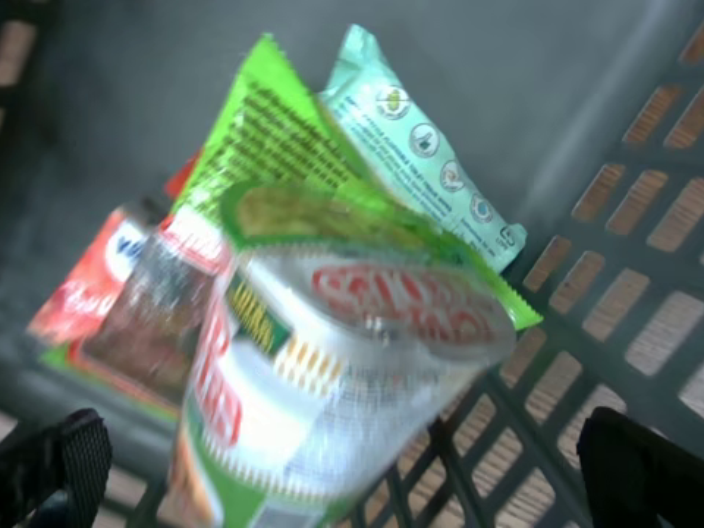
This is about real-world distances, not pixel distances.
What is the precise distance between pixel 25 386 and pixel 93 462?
19.0cm

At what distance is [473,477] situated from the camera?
0.179m

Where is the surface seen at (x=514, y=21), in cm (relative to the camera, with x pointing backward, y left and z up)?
(-20.4, -6.9, 10.4)

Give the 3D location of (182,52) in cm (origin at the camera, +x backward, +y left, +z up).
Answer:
(-20.4, 7.3, 9.2)

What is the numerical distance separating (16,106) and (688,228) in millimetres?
257

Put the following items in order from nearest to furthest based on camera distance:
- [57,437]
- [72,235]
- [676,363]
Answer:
1. [57,437]
2. [676,363]
3. [72,235]

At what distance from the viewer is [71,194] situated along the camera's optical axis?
0.219 metres

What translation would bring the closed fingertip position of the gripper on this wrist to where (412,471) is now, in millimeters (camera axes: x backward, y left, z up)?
(-116, -29, -58)

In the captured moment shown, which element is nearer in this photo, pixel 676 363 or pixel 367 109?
pixel 676 363

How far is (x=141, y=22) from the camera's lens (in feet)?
0.657

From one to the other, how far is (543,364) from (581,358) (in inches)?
0.66

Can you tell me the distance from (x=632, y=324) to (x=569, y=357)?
0.025m

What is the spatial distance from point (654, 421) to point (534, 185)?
0.397 ft

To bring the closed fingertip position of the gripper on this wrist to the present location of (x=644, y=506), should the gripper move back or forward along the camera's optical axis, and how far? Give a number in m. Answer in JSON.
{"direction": "back", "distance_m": 0.018}

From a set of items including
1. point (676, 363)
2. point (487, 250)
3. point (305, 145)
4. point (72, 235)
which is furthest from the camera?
point (72, 235)

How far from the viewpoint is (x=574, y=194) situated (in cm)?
21.3

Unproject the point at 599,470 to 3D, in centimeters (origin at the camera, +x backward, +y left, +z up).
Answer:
(-8.8, -4.6, -3.9)

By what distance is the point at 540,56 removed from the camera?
0.680 ft

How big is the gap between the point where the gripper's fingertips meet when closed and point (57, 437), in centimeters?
5.1

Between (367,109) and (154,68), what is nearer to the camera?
(367,109)

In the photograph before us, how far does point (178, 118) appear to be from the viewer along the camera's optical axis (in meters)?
0.212

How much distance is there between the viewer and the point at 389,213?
0.587ft

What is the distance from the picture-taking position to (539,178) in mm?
221

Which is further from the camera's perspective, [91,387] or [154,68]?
[91,387]

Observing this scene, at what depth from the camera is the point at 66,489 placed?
8.0cm

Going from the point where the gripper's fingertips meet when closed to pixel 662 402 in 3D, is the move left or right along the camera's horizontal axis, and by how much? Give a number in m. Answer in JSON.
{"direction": "right", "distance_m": 0.088}

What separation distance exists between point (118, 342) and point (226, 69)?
131mm
